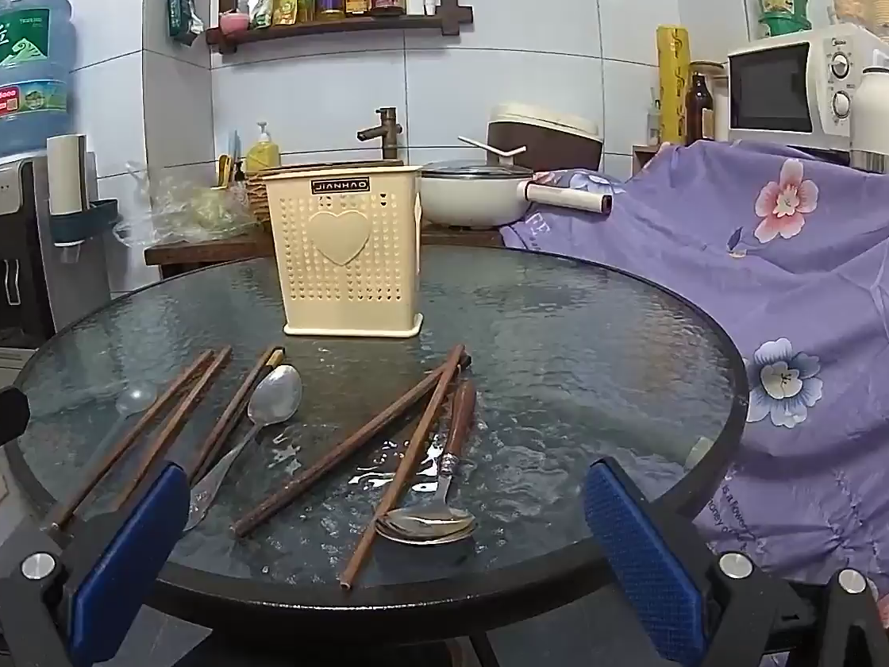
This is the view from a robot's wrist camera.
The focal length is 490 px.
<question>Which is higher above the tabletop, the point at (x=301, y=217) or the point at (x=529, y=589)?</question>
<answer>point at (x=301, y=217)</answer>
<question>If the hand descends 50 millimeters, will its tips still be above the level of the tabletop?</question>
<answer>yes</answer>
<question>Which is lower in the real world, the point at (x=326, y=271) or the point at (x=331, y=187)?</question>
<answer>point at (x=326, y=271)</answer>
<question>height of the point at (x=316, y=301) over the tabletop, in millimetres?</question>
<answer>36</answer>
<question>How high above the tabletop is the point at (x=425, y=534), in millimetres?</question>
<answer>18</answer>
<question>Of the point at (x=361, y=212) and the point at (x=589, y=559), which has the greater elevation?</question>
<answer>point at (x=361, y=212)</answer>
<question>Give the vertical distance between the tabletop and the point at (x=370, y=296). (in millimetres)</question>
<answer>41</answer>
